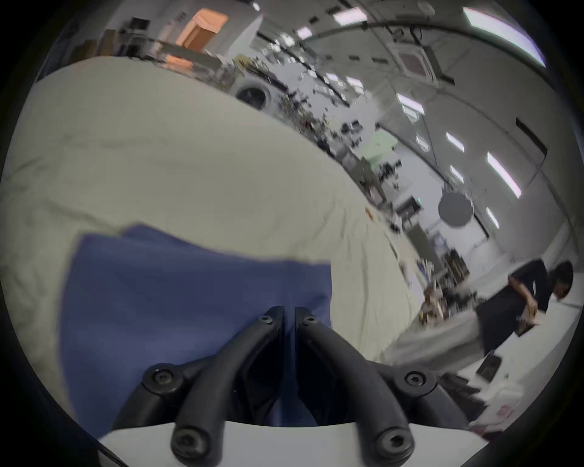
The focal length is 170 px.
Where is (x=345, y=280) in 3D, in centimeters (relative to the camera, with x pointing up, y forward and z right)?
(-8.8, 30.6, 9.9)

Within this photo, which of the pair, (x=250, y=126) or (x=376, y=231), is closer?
(x=250, y=126)

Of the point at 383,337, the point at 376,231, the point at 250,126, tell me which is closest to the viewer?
the point at 383,337

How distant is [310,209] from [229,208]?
0.208 meters

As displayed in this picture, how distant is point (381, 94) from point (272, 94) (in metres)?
6.735

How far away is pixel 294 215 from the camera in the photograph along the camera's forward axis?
12.84 inches

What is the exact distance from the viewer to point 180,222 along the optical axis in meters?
0.159

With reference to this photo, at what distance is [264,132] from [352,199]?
48.9cm

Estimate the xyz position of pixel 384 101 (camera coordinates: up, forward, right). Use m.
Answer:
(5.668, 5.230, 3.903)

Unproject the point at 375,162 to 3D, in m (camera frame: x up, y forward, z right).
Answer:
(2.276, 4.787, 2.627)

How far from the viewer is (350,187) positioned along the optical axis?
946 millimetres

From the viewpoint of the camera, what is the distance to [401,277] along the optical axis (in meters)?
0.568

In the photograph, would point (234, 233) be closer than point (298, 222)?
Yes

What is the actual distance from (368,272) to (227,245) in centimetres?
34.3

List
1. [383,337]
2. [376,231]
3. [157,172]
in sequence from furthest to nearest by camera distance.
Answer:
[376,231], [383,337], [157,172]

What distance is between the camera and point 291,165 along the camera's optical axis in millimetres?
497

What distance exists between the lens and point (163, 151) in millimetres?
192

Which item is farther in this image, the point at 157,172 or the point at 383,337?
the point at 383,337

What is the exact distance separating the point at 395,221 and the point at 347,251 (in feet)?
6.343

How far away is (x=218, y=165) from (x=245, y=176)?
0.053 m

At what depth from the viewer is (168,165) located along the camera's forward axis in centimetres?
18.7

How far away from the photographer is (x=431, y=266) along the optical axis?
7.855 ft

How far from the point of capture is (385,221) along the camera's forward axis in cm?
194.5
